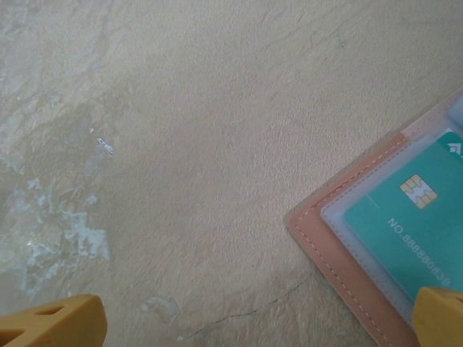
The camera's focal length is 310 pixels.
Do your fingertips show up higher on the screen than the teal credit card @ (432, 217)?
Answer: no
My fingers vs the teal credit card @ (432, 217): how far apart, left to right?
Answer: right by 6.2 cm
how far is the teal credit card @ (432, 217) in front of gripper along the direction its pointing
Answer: 2.5 cm
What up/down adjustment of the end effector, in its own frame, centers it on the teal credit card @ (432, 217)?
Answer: up by 1.6 cm
